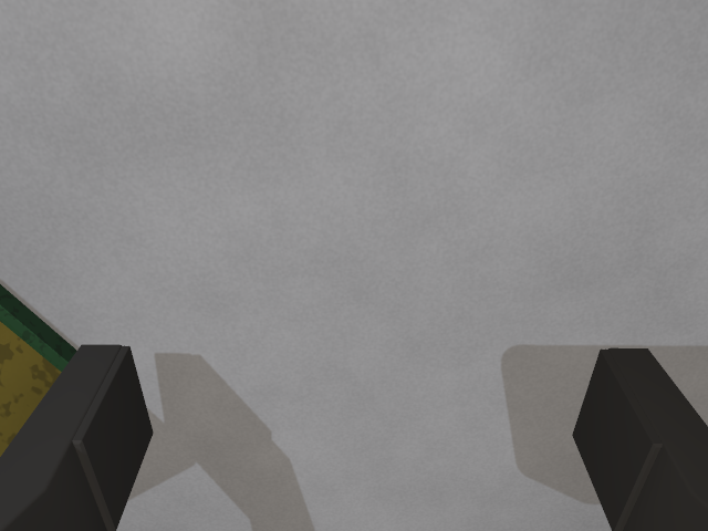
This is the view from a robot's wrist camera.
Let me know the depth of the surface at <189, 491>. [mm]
135 mm
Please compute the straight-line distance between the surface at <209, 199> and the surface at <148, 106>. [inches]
0.7 in
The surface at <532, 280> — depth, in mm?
110 mm
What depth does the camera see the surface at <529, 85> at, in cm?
9.1 cm
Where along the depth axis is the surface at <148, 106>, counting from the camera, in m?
0.091 m
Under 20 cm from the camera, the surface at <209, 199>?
yep
